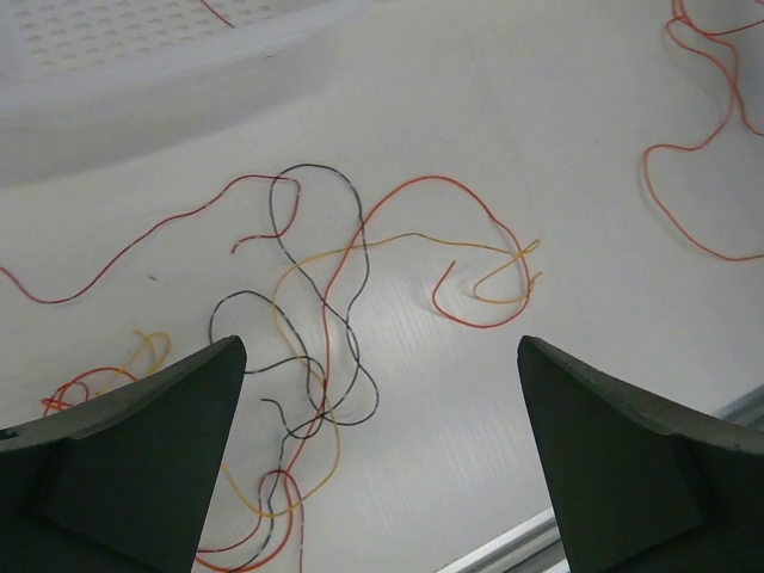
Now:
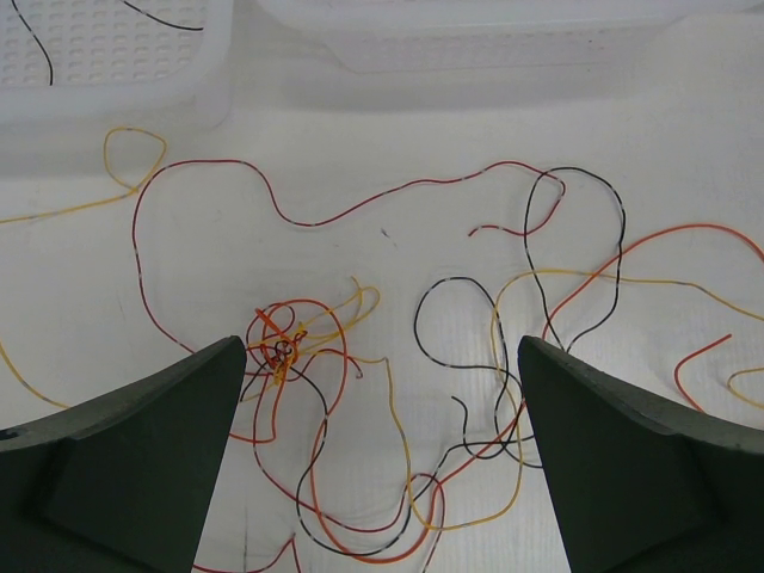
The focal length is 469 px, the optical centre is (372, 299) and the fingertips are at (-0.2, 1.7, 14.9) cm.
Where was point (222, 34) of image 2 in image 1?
out of view
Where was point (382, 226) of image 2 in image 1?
[148, 272]
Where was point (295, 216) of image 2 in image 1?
[51, 296]
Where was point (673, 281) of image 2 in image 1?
[406, 233]
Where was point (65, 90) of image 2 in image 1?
out of view
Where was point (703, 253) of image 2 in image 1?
[424, 202]
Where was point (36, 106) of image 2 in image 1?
out of view
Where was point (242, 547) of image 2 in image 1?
out of view
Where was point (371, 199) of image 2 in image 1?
[123, 253]
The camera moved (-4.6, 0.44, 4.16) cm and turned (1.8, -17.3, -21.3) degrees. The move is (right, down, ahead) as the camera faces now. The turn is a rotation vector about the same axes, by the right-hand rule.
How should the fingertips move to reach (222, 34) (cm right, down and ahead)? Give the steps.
Match in image 1: out of view, so can't triangulate
Depth by eye ≈ 22.7 cm
Right of the camera ≈ -7.3 cm
Down from the camera ≈ -13.1 cm
Offset = (right, down, depth) − fingertips = (-7.3, -13.1, 22.7) − (-0.2, 1.7, 14.9) = (-7.1, -14.8, 7.8) cm
If I closed now, would that point be between the fingertips? no
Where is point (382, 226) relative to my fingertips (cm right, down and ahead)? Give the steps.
Match in image 1: (148, 272)
Lens distortion: small
Corrected for the turn = (148, 272) rotated by (-1.8, 17.3, 21.3) degrees = (321, 240)
Shift in x = 321 − 382 = -61 px
Pixels from centre = 321 − 372 = -51 px
Depth = (focal length × move right − pixels from centre × move ahead) ÷ shift = (469 × (-4.6) − (-51) × 4.16) ÷ (-61) = (-2157.4 − (-212.16)) ÷ (-61) = -1945.24 ÷ (-61) = 31.9 cm
Right of the camera = (x − centre x) × depth ÷ focal length = (382 − 372) × 31.9 ÷ 469 = 0.7 cm
Down from the camera = (y − centre y) × depth ÷ focal length = (226 − 299) × 31.9 ÷ 469 = -5.0 cm
Offset = (right, down, depth) − fingertips = (0.7, -5.0, 31.9) − (-0.2, 1.7, 14.9) = (0.9, -6.7, 17.0) cm
If I closed now, would that point be between the fingertips? no
